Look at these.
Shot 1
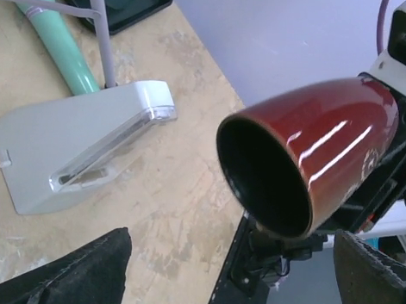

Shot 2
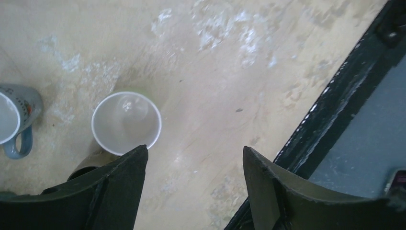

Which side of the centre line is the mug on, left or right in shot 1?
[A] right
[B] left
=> [A]
